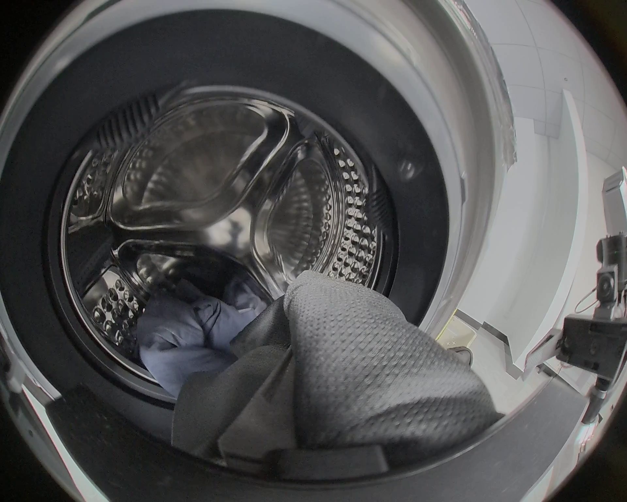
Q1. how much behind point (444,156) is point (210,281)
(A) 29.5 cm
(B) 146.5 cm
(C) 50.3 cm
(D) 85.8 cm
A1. (A) 29.5 cm

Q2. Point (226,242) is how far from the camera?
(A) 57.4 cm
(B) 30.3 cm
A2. (B) 30.3 cm

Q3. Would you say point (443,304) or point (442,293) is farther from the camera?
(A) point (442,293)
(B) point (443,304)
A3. (B) point (443,304)

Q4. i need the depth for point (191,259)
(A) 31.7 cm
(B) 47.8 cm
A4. (A) 31.7 cm

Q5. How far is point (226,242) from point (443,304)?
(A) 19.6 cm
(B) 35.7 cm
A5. (B) 35.7 cm

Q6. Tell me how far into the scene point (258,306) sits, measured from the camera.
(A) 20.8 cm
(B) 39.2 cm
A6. (B) 39.2 cm

